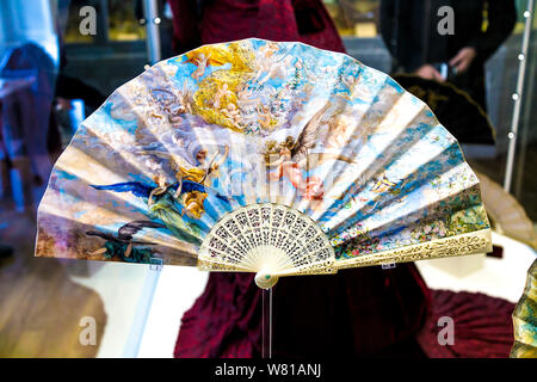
Q1. How long is the decorative hand fan at (261, 168) in reality? Tell me briefly.
A1. Looks like 462 millimeters.

Q2. Distance from the stand rod at (266, 324) to the decorative hand fan at (261, 168)? Tell me briefly.
A2. Roughly 196 millimeters.

